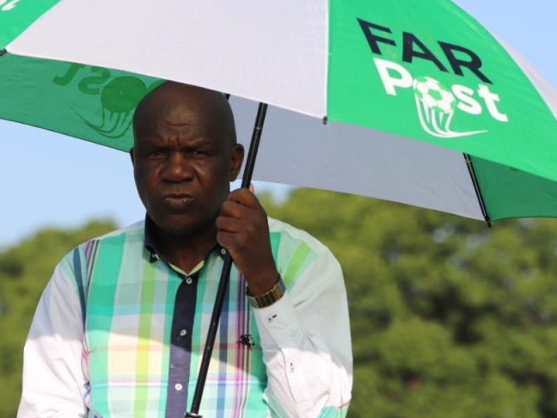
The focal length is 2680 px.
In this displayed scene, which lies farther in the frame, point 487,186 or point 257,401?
point 487,186

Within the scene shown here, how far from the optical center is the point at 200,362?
300 inches

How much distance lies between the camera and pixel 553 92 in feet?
27.1

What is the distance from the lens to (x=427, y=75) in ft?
23.5

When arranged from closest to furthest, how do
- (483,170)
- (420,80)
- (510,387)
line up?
(420,80) → (483,170) → (510,387)

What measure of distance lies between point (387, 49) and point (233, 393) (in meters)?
1.12

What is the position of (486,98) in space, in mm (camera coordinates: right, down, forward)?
(567, -302, 7344)

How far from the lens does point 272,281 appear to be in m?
7.34

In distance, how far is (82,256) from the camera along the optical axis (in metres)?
7.99

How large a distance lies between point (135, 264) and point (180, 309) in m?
0.23

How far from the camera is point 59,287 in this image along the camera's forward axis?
7.96 meters

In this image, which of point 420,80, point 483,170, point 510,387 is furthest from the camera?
point 510,387

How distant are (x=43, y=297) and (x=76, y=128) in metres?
1.72

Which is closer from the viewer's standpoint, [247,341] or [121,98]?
[247,341]

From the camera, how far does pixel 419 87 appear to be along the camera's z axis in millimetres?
7047

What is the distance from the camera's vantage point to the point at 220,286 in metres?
7.58

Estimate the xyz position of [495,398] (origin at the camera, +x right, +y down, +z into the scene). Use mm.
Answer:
(6416, 5605, 79507)

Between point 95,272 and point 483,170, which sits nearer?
point 95,272

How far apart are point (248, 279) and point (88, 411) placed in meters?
0.77

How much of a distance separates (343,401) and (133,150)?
0.98 meters

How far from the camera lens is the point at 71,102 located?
962 cm

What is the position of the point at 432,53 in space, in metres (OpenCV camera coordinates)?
(0.42, -0.42, 7.35)

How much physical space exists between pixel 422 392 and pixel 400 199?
70.7 m
